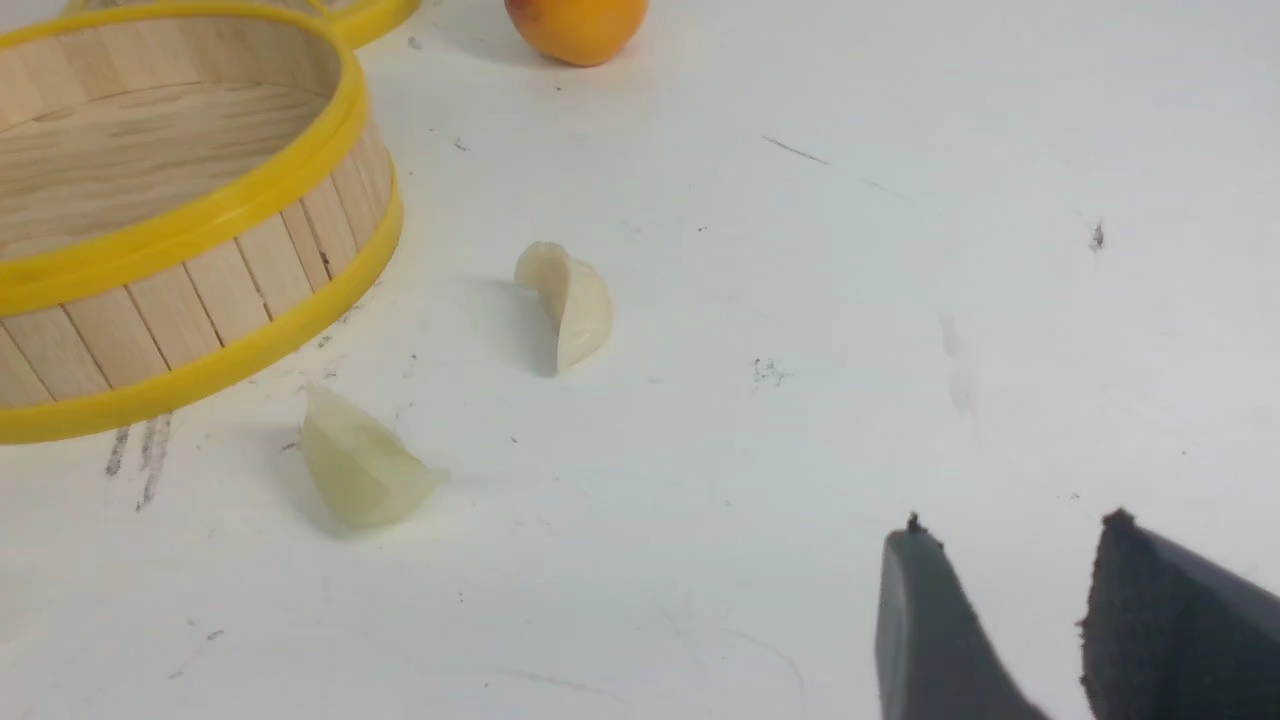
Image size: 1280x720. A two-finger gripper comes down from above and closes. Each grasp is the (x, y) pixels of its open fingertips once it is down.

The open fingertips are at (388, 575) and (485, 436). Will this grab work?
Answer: No

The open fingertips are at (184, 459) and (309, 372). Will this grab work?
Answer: No

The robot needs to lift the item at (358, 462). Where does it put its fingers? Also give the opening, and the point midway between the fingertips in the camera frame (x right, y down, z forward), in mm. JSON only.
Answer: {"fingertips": [[289, 531], [414, 419]], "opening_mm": 53, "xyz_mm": [-95, 30, 286]}

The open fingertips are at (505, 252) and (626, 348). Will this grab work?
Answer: Yes

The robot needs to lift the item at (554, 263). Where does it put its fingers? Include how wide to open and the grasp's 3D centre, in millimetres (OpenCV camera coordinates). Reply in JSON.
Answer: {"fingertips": [[519, 315], [629, 284]], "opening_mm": 43, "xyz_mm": [-32, -29, 342]}

